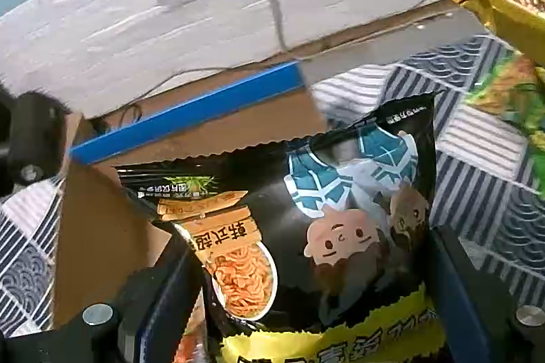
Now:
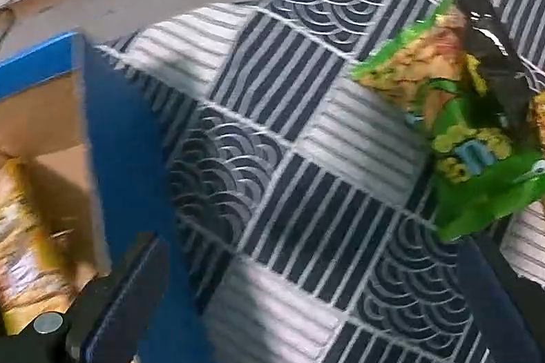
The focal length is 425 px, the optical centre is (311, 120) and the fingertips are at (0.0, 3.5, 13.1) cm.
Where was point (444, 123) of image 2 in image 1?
[531, 109]
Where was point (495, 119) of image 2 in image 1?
out of view
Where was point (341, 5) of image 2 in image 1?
[452, 58]
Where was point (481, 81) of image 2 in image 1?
out of view
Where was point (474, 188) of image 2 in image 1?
out of view
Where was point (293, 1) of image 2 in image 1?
[419, 58]
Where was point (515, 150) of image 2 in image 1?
out of view
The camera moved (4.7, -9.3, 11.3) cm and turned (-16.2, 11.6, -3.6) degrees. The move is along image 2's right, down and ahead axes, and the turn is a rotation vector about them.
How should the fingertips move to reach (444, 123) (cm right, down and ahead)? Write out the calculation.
Match in image 1: (531, 109)
Lens distortion: significant, but it mostly cancels in the depth
With the camera's turn undone = (531, 109) rotated by (16.2, -11.6, 3.6) degrees = (441, 1)
Shift in y = 1 − 123 = -122 px
Pixels from centre = 1 − 120 = -119 px
Depth = (focal length × move down − pixels from centre × move ahead) ÷ shift = (425 × (-9.3) − (-119) × 11.3) ÷ (-122) = (-3952.5 − (-1344.7)) ÷ (-122) = -2607.8 ÷ (-122) = 21.4 cm
Right of the camera ≈ 6.9 cm
Down from the camera ≈ 0.2 cm
Offset = (right, down, depth) − fingertips = (6.9, 0.2, 21.4) − (0.0, 3.5, 13.1) = (6.9, -3.3, 8.3) cm
Between the fingers? no
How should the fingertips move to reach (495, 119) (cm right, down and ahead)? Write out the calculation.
Match in image 1: out of view, so can't triangulate
Depth ≈ 21.1 cm
Right of the camera ≈ 9.8 cm
Down from the camera ≈ -0.1 cm
Offset = (right, down, depth) − fingertips = (9.8, -0.1, 21.1) − (0.0, 3.5, 13.1) = (9.8, -3.6, 8.0) cm
Between the fingers? no
